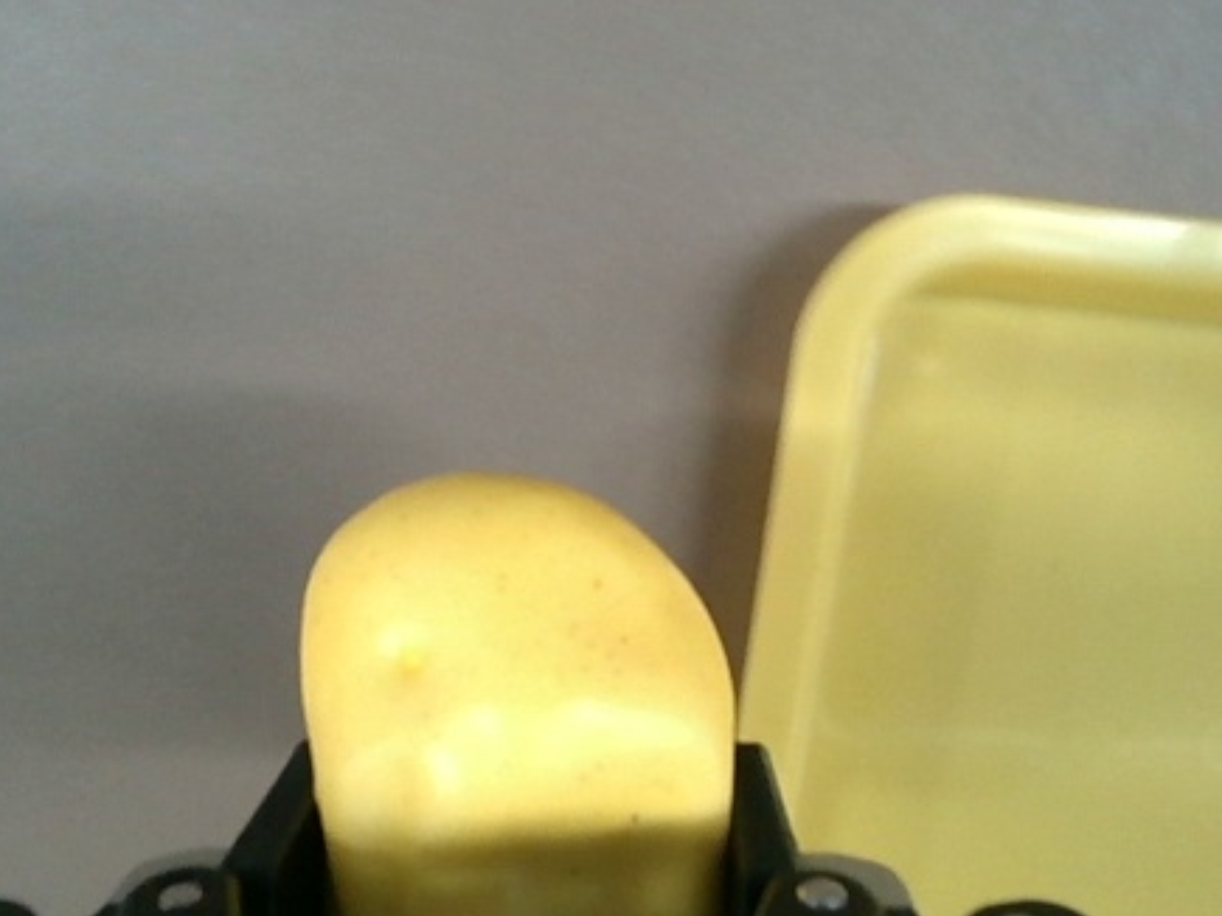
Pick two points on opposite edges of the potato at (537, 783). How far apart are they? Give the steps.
True span ≈ 5.1 cm
Edge pixels: (313, 783), (734, 783)
Span in pixels = 734 - 313 = 421 px
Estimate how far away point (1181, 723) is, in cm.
28.4
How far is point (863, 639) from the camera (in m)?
0.28
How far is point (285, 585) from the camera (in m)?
0.28
